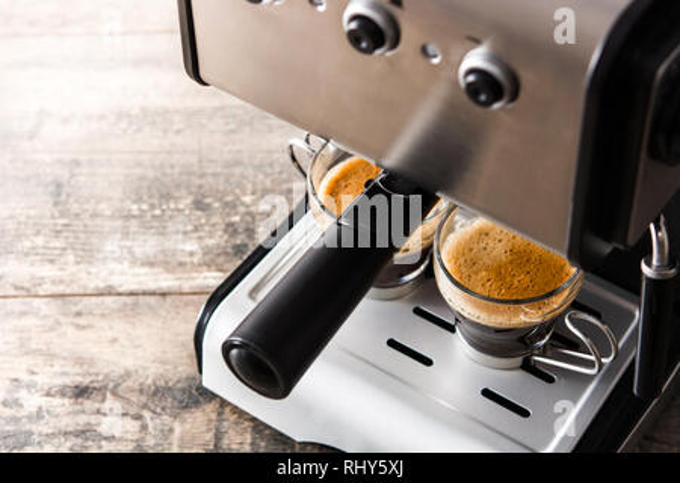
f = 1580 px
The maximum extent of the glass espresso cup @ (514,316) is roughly 90 millimeters.
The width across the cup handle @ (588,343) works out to 31 millimeters.
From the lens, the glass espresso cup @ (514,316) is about 715 millimeters away.
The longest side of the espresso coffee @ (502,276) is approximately 62 millimeters.
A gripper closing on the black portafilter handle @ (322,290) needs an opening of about 28 millimeters.
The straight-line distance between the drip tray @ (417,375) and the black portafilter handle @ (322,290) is 155 millimeters.
